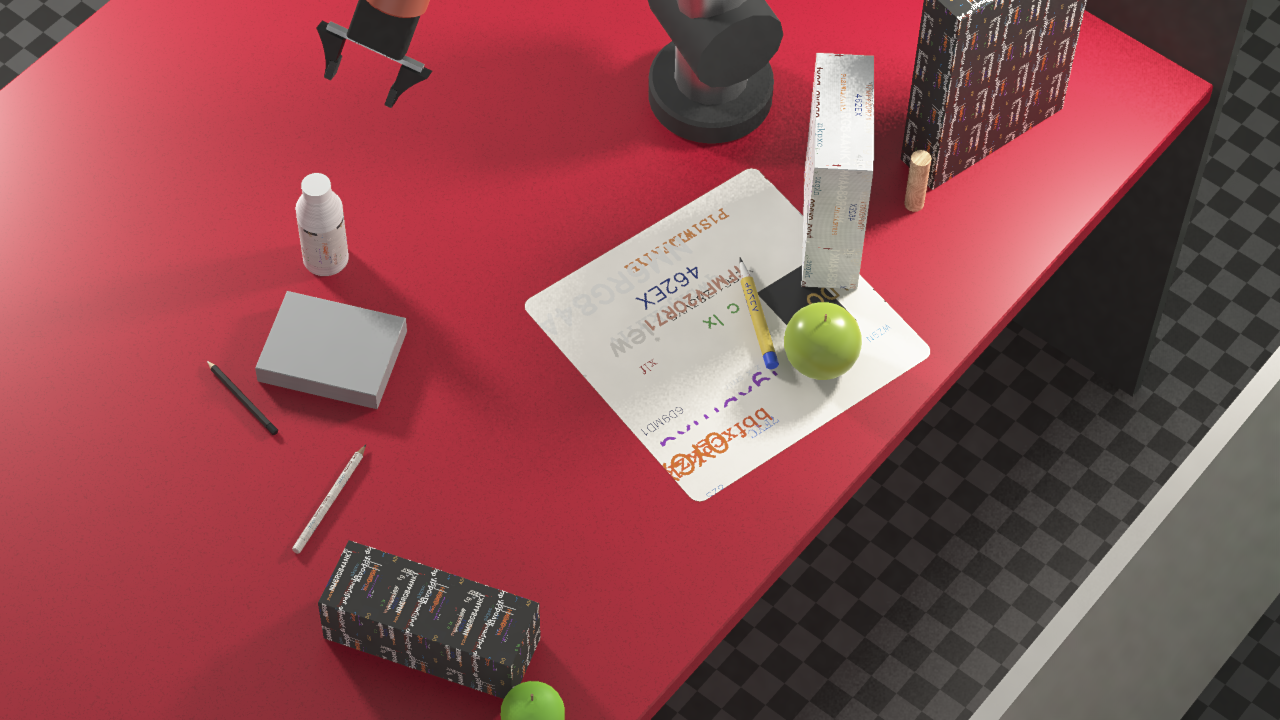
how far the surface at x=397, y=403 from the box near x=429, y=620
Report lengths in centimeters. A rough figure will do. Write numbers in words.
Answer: Thirty-one centimetres
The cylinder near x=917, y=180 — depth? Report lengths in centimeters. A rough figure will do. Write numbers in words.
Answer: Three hundred one centimetres
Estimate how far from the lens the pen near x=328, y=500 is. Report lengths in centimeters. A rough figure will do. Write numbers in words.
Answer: Two hundred eighty-three centimetres
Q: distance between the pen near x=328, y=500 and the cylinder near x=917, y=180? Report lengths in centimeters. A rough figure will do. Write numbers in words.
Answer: Seventy-two centimetres
